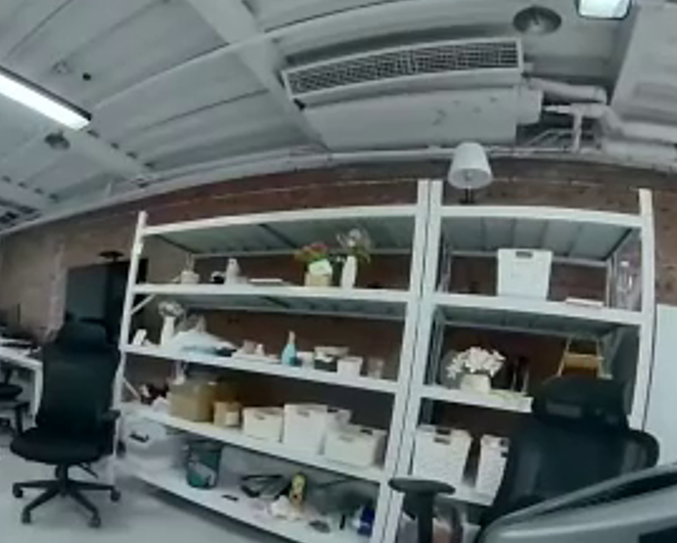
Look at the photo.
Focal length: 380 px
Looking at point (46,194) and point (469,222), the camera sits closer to point (469,222).
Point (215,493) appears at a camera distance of 194 centimeters.
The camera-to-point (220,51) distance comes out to 201 centimeters.
